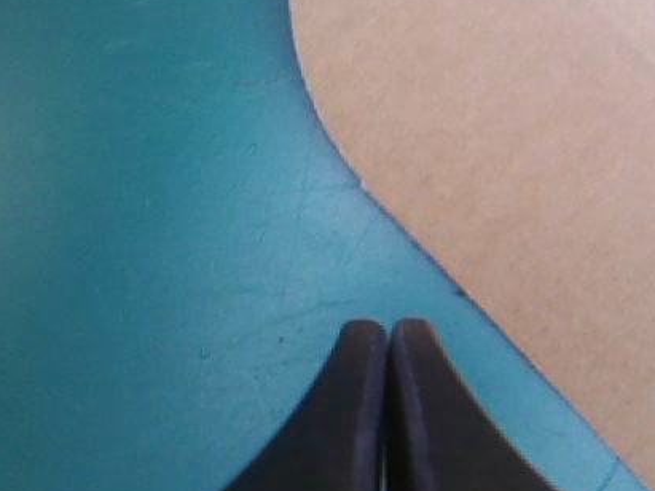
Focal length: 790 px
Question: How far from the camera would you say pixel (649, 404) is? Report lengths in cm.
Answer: 26.5 cm

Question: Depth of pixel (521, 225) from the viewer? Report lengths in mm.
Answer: 273 mm

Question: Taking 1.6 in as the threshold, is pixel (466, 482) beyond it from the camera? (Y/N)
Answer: Y

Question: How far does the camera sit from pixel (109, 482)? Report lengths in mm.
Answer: 289 mm

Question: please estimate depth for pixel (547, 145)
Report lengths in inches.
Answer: 10.8 in

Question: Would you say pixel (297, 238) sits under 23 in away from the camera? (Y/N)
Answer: Y

